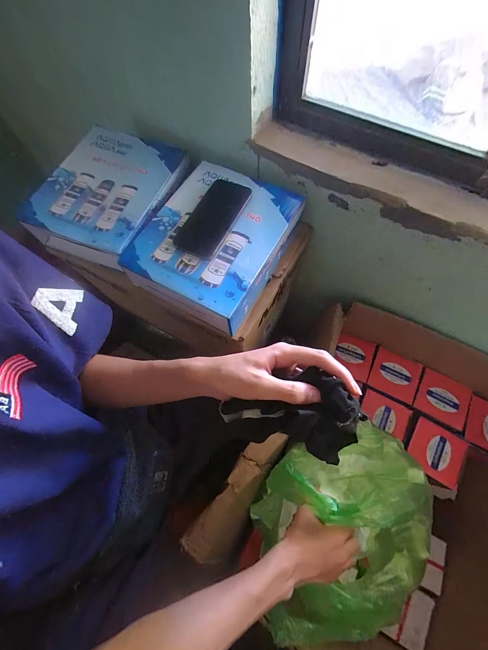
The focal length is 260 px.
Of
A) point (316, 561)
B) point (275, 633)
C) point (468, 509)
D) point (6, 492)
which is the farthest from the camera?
point (468, 509)

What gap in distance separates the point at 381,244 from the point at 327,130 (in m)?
0.228

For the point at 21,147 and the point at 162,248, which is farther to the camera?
the point at 21,147

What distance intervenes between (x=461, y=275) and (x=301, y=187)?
0.328m

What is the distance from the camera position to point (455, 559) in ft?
2.237

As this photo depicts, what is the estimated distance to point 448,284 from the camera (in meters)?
0.492

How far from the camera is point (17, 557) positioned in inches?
10.13

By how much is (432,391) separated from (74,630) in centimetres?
80.7

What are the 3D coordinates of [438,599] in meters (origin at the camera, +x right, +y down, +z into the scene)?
(0.492, 0.694, 0.655)

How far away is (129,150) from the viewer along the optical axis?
0.526m

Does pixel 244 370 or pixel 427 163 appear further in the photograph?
pixel 427 163

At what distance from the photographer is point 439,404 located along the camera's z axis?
663mm

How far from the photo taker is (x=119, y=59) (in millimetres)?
553

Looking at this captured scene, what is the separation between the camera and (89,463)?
30.1 centimetres

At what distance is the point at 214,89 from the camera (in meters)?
0.493

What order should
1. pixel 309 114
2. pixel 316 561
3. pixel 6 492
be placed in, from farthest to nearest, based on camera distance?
pixel 309 114
pixel 316 561
pixel 6 492

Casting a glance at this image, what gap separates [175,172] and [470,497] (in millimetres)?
1103

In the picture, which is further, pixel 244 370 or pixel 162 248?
pixel 162 248

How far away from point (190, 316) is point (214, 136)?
514 millimetres

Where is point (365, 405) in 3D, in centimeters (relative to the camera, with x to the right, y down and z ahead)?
(32.0, 21.2, 68.2)

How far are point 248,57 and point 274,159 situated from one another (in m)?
0.139

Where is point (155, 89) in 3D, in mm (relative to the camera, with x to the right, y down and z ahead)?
(-206, -551, 606)

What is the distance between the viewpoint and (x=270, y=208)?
45.6 centimetres
